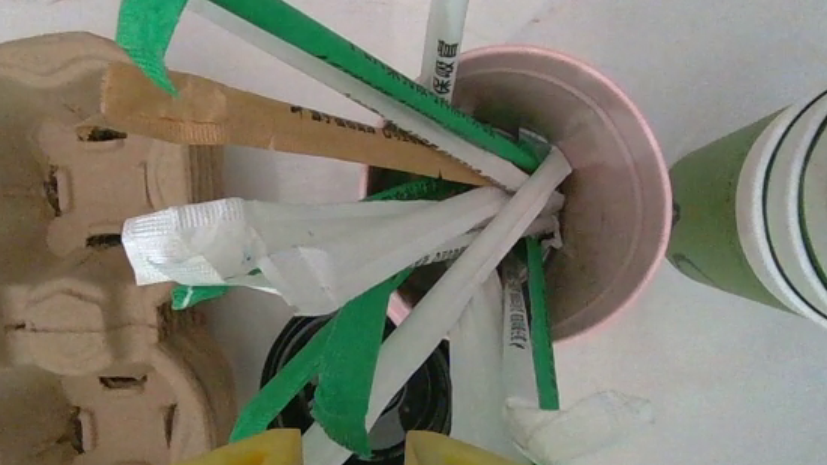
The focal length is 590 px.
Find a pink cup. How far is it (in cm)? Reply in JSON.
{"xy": [617, 209], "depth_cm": 20.7}
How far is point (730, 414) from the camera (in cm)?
28.6
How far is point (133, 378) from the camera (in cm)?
26.5
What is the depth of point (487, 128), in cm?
19.6
